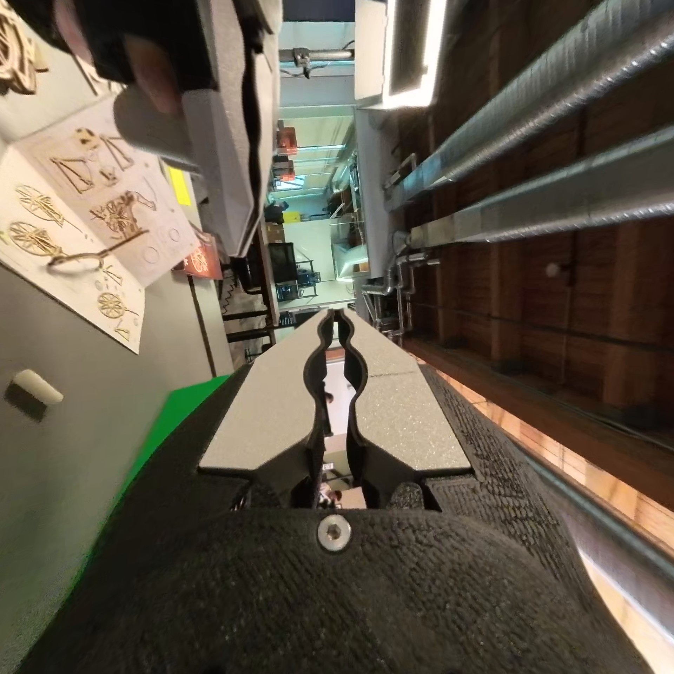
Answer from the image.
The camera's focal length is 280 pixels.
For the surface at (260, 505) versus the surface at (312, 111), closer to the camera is the surface at (260, 505).
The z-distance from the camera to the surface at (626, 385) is 83.9 inches.
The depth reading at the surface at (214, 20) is 4.0 inches.
